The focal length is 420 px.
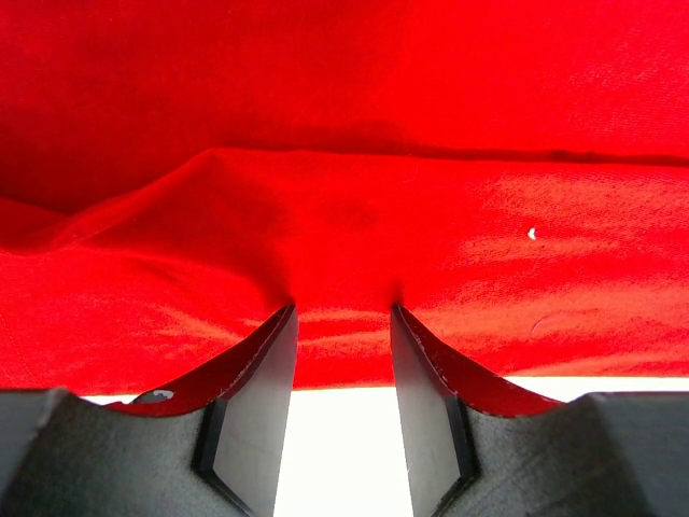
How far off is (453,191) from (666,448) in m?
0.102

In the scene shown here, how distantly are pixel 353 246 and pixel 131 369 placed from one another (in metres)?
0.119

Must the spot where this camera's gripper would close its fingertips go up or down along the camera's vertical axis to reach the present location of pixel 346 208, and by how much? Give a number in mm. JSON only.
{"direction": "up", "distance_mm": 34}

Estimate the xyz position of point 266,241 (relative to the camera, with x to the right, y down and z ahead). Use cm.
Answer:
(-2.6, -0.8, 13.7)

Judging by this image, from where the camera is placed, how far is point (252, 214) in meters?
0.130

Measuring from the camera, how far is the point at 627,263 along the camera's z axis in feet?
0.486

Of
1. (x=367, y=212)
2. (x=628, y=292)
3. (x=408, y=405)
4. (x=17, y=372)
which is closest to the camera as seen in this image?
(x=408, y=405)

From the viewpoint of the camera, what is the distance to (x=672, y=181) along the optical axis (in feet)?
0.407

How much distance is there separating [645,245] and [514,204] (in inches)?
2.11

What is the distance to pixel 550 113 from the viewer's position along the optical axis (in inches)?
4.35

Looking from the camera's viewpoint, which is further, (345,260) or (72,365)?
(72,365)

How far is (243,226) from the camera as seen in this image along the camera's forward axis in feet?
0.436

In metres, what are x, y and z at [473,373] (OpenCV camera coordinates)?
(0.026, 0.022, 0.086)

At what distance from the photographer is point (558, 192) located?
0.413 feet

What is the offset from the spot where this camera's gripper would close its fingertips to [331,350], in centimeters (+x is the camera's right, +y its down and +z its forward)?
(-0.5, 2.0, 3.4)

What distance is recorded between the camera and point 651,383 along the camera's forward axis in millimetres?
209

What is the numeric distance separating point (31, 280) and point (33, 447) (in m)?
0.145

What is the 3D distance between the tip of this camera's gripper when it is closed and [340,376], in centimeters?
5.8

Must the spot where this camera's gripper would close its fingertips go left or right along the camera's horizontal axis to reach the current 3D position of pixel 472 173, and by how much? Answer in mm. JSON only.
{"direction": "right", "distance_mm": 38}

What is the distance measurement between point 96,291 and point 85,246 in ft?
0.084

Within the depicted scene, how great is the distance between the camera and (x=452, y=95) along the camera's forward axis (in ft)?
0.348

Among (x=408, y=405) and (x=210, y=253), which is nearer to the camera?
(x=408, y=405)

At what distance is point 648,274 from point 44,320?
22.6 cm

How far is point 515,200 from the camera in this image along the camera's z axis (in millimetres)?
129

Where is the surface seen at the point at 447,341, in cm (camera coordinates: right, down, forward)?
(4.2, 3.2, 17.9)

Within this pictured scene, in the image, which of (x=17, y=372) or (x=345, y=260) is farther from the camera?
(x=17, y=372)

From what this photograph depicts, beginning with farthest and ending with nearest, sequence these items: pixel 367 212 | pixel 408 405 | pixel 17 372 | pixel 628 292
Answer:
pixel 17 372 → pixel 628 292 → pixel 367 212 → pixel 408 405
